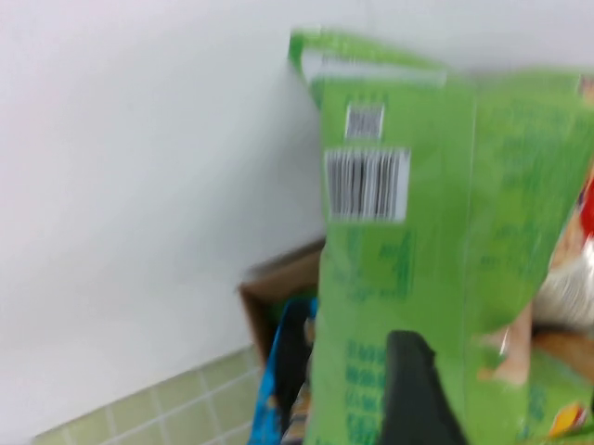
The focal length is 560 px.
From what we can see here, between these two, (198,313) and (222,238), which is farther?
(198,313)

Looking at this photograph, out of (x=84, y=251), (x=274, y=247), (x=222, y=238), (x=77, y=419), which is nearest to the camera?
(x=84, y=251)

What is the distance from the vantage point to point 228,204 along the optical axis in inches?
12.46

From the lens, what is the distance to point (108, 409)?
1.759ft

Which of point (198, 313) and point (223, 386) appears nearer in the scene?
point (198, 313)

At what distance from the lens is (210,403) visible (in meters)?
0.507

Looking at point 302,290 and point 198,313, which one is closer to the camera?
point 302,290

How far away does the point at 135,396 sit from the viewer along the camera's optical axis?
53.3cm

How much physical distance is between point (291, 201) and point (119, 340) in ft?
0.645

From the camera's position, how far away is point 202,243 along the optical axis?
344mm

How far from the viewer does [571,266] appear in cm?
25.6

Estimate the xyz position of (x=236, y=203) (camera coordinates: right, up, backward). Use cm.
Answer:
(-3.3, 1.6, -31.8)

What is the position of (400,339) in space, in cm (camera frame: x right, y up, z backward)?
(2.0, -2.0, -10.5)

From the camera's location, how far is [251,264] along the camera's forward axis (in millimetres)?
386

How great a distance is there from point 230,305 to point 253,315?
0.079 metres

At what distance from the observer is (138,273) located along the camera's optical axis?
1.154 feet

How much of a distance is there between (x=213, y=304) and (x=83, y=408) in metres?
0.206

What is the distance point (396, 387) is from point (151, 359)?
0.436 metres

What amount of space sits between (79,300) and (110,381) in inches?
6.74

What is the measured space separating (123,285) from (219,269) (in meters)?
0.063

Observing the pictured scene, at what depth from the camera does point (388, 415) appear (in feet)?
0.261

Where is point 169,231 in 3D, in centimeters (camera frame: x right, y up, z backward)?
(-7.2, 0.0, -32.1)

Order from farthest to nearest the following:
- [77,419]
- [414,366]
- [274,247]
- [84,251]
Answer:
[77,419], [274,247], [84,251], [414,366]
